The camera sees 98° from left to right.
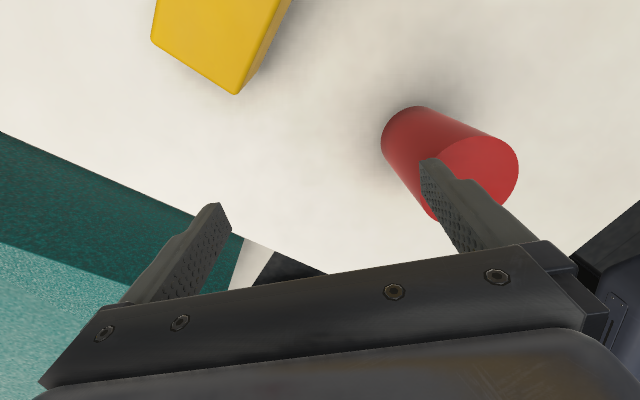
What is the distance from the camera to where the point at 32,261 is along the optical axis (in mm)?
495

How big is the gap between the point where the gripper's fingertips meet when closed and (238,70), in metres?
0.097

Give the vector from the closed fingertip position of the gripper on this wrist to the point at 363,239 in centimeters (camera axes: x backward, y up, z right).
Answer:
(-15.3, -4.5, 4.9)

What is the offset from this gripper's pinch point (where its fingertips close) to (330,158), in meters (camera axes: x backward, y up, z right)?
(-0.107, 0.038, 0.011)

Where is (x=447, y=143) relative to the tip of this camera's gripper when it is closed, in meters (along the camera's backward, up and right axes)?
(-0.005, 0.031, 0.075)

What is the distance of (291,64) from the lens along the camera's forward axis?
0.735 feet

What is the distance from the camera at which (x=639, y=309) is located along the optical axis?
14.24 inches

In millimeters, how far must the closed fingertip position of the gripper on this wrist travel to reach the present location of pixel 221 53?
108

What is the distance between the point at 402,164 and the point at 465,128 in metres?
0.045

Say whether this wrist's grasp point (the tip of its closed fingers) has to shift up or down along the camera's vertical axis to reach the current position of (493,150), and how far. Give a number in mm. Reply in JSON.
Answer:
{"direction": "up", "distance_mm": 27}

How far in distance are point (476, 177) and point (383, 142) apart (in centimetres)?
9.6

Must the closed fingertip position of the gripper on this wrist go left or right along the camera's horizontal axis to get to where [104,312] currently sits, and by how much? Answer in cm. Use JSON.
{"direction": "left", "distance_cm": 5.8}

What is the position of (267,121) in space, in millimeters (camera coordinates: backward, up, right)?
(-244, 69, -46)

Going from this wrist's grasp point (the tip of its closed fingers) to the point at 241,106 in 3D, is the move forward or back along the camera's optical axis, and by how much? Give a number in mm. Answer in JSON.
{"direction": "forward", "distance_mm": 81}

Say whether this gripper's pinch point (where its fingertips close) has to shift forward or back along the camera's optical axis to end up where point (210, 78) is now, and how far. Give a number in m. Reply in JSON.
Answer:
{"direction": "forward", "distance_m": 0.026}

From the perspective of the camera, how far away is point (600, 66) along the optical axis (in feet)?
0.774

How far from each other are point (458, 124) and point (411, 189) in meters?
0.051

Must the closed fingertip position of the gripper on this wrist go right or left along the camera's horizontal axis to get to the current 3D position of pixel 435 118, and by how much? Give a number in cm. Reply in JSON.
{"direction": "right", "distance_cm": 8.4}

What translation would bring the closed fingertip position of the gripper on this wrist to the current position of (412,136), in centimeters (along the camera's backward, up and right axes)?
(-4.0, 4.4, 6.6)

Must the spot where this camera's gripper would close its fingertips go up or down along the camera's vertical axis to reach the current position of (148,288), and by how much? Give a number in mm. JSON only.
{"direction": "down", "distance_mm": 34}
